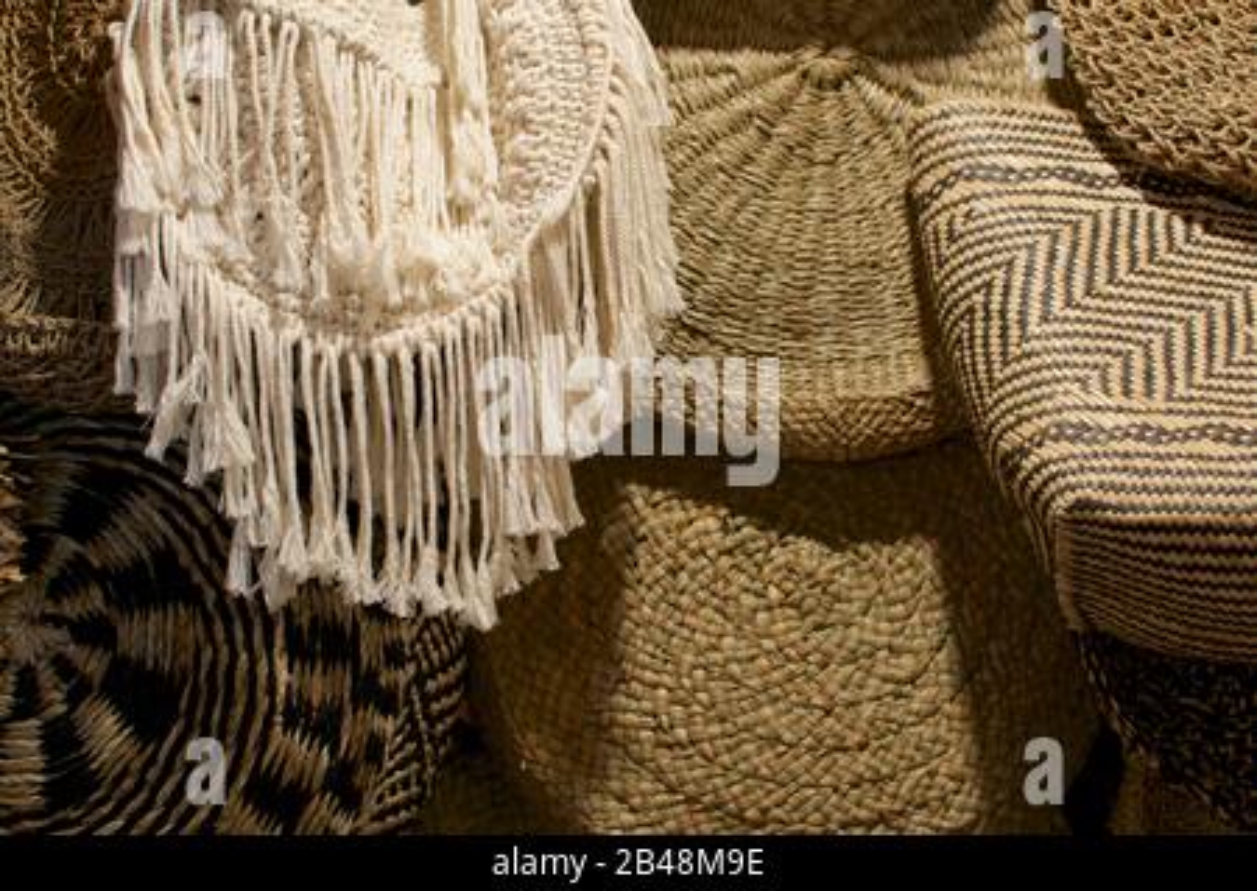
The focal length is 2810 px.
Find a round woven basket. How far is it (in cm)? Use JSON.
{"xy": [786, 657], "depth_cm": 159.6}
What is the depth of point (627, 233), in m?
1.420
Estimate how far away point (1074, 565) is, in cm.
141.1
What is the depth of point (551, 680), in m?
1.605
